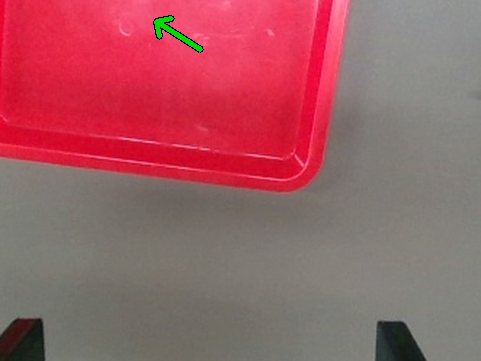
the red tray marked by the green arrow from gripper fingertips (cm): 40
